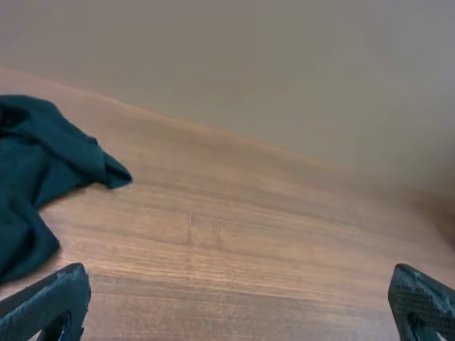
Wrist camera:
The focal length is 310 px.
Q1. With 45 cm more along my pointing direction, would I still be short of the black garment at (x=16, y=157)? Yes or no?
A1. no

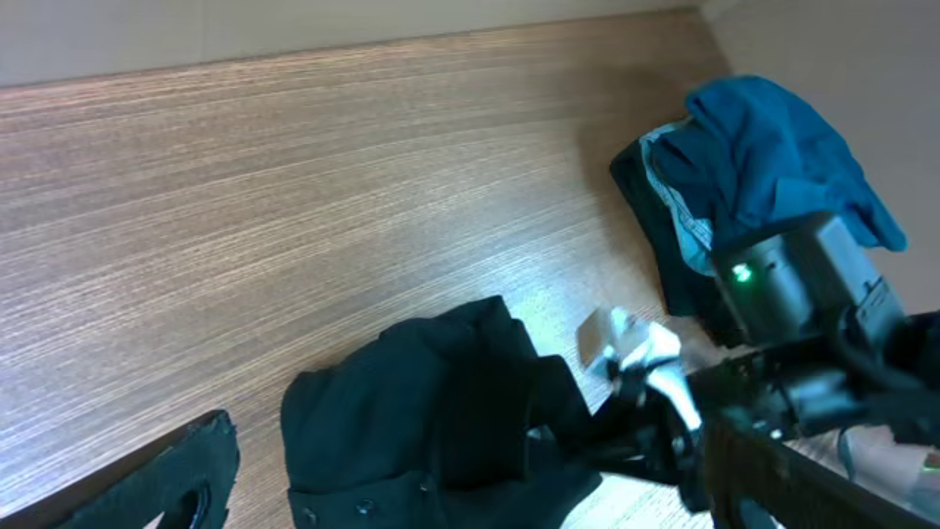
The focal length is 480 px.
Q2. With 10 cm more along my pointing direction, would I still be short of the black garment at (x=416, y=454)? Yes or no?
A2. yes

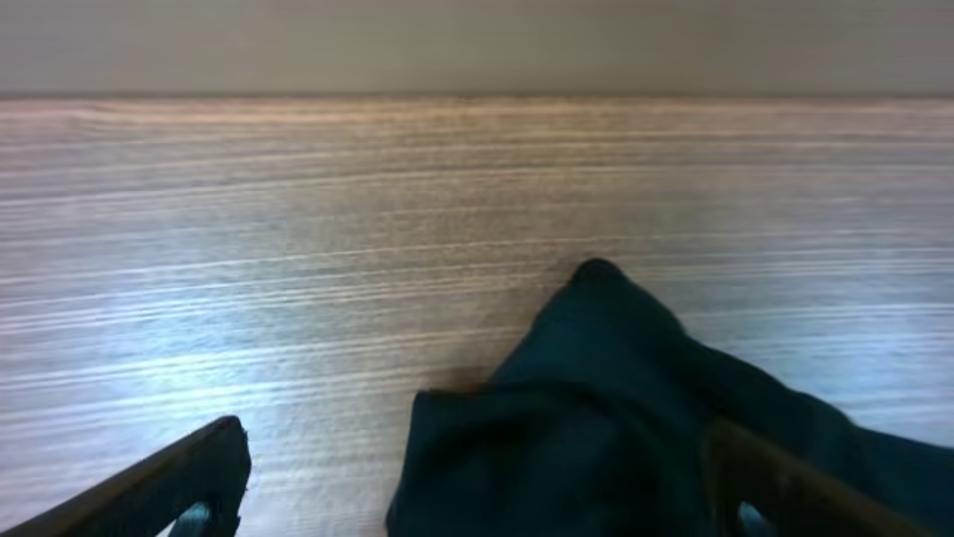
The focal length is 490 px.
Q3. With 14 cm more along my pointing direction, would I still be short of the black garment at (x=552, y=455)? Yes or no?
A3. no

